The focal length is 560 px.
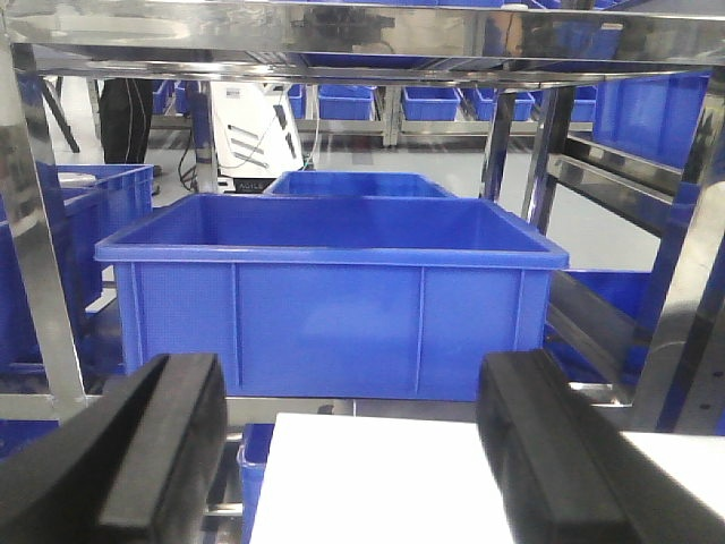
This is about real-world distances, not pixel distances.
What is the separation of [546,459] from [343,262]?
0.462m

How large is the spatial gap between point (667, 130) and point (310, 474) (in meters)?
0.850

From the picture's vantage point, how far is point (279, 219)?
87.8cm

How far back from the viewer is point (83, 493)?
0.255ft

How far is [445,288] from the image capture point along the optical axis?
564 mm

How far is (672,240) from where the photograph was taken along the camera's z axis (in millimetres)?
560

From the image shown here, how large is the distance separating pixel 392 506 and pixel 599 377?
42.2cm

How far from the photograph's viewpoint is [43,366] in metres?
0.650

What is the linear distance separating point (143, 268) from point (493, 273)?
34.9 centimetres

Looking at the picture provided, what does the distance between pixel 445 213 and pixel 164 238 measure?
1.393 ft

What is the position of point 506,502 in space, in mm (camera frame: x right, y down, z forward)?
(27, 43, 96)

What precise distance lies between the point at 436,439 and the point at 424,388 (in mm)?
114

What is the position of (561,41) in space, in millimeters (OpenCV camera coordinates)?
(174, -169, 465)

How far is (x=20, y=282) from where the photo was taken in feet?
2.122

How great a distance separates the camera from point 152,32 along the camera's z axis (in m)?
0.454

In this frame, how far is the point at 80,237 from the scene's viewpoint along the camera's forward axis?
0.796 m

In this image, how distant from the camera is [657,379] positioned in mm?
615

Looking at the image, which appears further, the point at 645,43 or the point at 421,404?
the point at 421,404

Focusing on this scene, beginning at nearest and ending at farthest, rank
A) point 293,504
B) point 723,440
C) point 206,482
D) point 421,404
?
point 206,482 < point 293,504 < point 723,440 < point 421,404

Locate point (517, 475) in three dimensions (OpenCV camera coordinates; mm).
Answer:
(26, 36, 88)

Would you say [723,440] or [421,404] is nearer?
[723,440]

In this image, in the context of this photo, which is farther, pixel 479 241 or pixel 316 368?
pixel 479 241

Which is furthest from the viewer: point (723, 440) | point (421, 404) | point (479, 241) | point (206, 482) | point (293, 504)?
point (479, 241)
